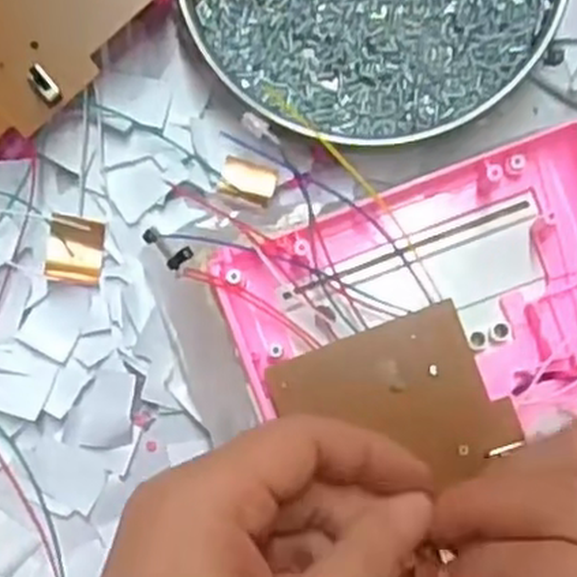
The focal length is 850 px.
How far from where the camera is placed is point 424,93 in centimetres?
32.7

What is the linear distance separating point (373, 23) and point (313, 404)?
0.145 meters

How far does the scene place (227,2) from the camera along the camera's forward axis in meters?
0.335

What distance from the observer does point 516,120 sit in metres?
0.338

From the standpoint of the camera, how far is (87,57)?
12.37 inches

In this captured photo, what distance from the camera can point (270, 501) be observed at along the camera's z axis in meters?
0.219

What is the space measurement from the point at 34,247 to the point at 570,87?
0.688ft

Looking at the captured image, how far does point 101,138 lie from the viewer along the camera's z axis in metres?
0.334

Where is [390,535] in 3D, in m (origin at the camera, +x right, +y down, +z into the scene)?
(0.028, 0.067, 0.223)

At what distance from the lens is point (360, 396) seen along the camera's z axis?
0.286 metres

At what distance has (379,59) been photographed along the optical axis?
33.2 cm

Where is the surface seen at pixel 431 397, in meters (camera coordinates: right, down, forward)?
(0.048, 0.038, 0.285)

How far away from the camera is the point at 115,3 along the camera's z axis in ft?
1.033

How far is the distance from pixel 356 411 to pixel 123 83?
156 mm

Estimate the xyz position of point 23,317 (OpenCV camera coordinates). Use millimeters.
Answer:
(-101, 12, 325)

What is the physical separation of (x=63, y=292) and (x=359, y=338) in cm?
11.8
